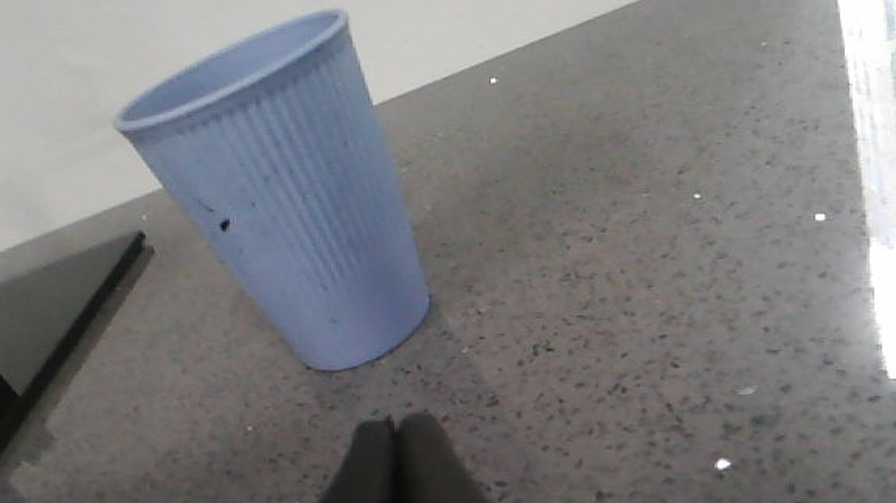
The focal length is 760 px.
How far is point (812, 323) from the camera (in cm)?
20.4
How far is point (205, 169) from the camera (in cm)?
22.6
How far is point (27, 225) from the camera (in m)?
0.605
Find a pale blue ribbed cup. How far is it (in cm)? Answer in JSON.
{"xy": [283, 191], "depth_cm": 23.1}
